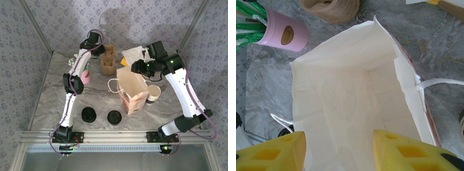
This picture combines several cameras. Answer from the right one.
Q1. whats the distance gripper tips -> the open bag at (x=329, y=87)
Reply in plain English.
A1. Straight-line range from the fingertips to the open bag at (x=329, y=87): 162 millimeters.

